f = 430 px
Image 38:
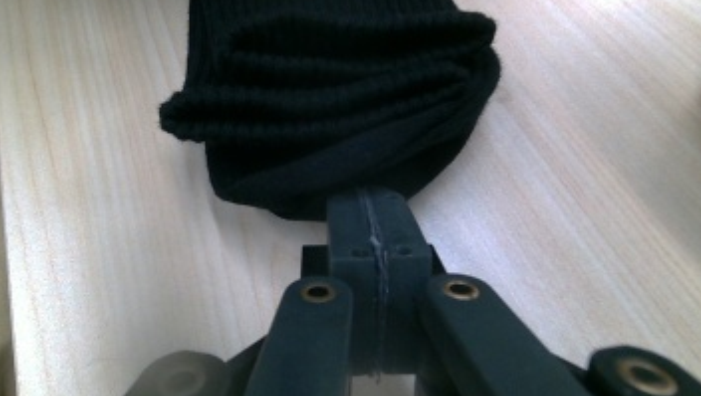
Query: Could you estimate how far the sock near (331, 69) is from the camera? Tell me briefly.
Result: Around 0.104 m.
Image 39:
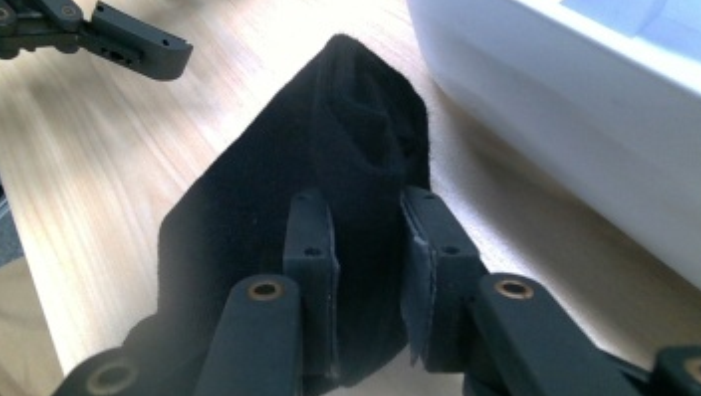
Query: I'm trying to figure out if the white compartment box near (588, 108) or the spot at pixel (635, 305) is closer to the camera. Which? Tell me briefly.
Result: The white compartment box near (588, 108) sits closer.
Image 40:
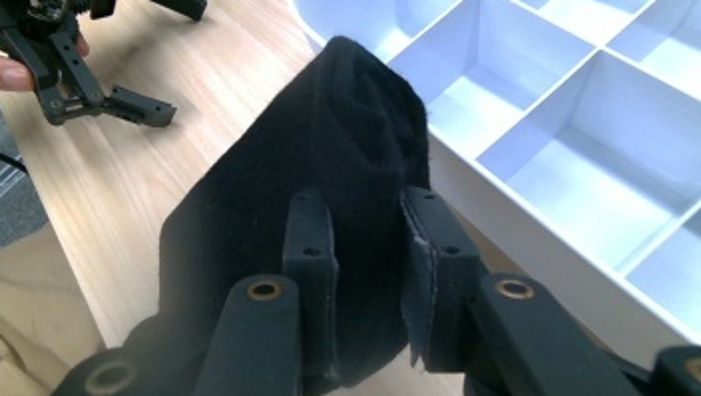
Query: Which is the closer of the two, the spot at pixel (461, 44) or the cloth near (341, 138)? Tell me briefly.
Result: The cloth near (341, 138).
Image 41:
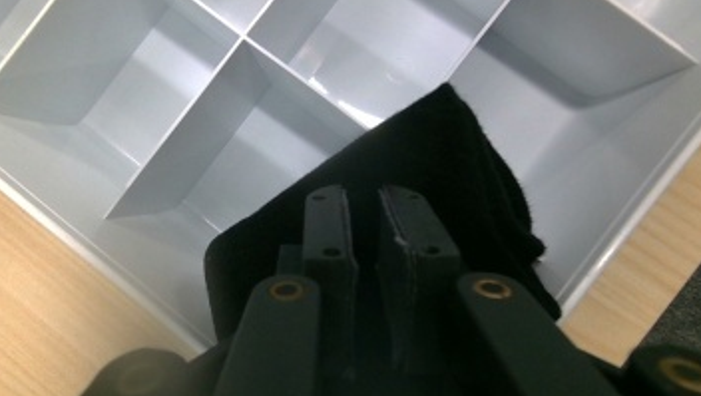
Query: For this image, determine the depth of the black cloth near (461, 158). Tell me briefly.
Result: Its depth is about 0.102 m.
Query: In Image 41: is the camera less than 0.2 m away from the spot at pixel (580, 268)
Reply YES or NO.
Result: YES.
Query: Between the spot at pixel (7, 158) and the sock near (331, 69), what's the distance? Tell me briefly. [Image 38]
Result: 0.109 m or so.
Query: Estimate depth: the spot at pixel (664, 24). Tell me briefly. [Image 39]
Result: 0.157 m from the camera.
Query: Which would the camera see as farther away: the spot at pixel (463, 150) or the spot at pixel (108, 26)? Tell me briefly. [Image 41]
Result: I'd go with the spot at pixel (108, 26).
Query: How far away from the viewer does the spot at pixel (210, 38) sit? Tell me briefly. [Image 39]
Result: Roughly 0.230 m.
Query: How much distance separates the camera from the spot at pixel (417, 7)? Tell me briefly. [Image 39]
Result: Close to 0.132 m.
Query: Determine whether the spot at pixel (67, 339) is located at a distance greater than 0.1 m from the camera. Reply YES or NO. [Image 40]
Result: YES.
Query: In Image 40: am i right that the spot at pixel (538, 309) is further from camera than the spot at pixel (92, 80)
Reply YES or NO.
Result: NO.
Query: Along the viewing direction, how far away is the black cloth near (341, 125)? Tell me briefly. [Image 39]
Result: It's roughly 0.091 m from the lens.
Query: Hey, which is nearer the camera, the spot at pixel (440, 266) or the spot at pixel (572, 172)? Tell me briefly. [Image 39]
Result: Should be the spot at pixel (440, 266).
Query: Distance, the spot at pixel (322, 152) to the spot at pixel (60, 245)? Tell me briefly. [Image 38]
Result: Somewhere around 0.082 m.
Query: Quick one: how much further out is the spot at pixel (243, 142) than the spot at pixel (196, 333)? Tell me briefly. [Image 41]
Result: The spot at pixel (243, 142) sits 0.094 m further back.
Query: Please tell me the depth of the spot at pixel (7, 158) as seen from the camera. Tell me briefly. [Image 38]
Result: It's 0.130 m away.
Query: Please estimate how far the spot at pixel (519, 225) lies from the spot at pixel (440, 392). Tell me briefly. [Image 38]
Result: Roughly 0.065 m in a straight line.
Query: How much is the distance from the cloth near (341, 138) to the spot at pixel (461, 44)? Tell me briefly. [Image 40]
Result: I'd say 0.158 m.
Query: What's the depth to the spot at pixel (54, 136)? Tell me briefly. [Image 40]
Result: About 0.313 m from the camera.
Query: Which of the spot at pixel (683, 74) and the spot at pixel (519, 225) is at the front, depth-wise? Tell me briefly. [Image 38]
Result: The nearer one is the spot at pixel (519, 225).
